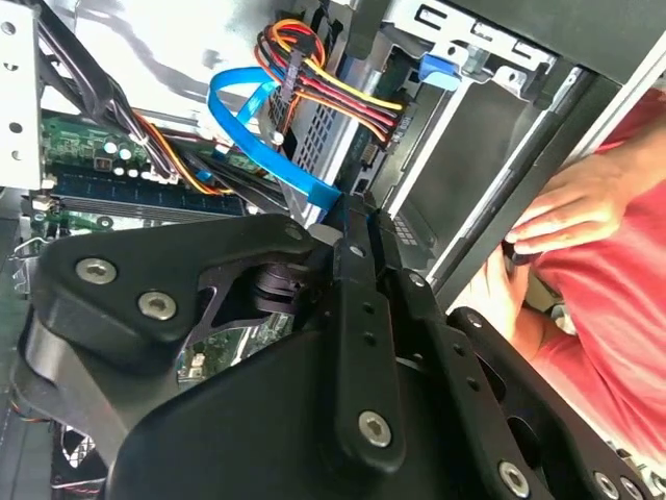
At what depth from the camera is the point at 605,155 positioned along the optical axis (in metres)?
0.477

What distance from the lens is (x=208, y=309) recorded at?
0.322 feet

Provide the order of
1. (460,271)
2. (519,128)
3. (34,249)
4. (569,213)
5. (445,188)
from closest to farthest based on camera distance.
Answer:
(519,128) → (460,271) → (445,188) → (34,249) → (569,213)

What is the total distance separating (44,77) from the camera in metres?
0.176

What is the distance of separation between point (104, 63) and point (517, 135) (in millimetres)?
261

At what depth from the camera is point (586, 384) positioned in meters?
0.688

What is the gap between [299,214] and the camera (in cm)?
23.4

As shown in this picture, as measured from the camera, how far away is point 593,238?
1.467 feet

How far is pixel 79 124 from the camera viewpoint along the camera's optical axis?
275 millimetres

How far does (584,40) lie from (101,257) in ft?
0.610

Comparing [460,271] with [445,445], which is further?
[460,271]

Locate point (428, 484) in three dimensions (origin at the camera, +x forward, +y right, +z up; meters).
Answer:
(0.068, 0.016, -0.040)

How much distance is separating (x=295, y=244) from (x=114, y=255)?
0.046 meters

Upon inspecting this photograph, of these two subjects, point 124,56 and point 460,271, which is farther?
point 124,56

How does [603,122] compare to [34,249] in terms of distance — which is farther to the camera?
[603,122]

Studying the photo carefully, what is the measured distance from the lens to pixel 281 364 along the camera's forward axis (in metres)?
0.078

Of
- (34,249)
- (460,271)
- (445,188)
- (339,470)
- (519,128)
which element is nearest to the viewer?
(339,470)

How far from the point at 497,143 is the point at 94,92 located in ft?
0.634

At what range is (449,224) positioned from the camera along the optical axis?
0.262 metres

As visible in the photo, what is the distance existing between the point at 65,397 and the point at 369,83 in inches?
6.11

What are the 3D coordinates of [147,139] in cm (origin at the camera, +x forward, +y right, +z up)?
(23.6, -10.6, 6.2)

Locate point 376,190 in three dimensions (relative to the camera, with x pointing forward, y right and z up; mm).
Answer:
(208, 22, 29)

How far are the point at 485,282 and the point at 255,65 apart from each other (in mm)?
377
